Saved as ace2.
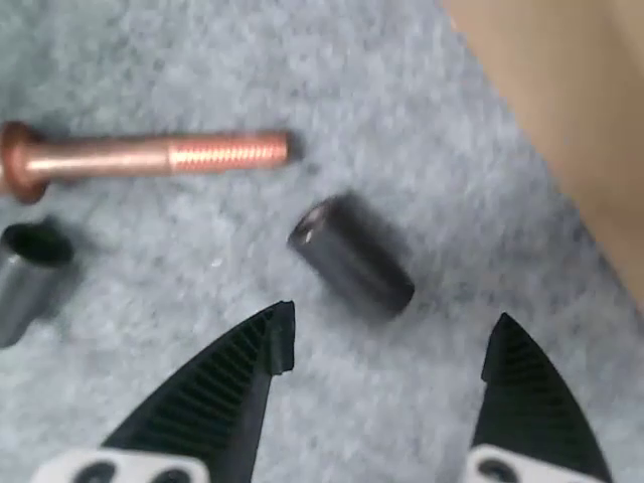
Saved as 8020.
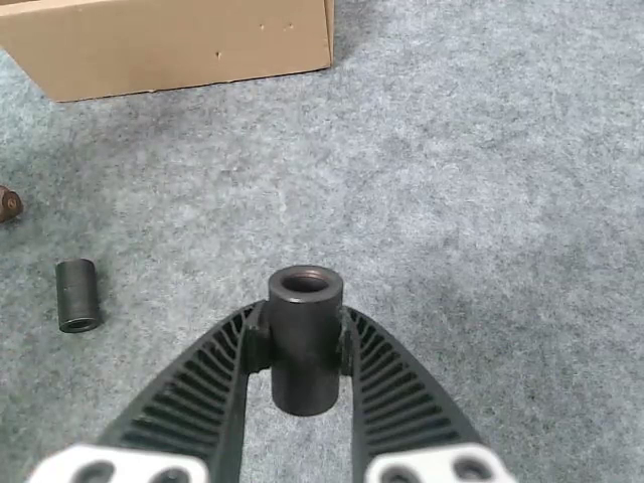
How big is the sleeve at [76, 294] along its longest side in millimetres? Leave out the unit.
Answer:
36
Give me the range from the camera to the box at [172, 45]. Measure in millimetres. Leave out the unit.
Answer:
263
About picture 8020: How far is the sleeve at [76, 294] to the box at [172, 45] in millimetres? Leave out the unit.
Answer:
147
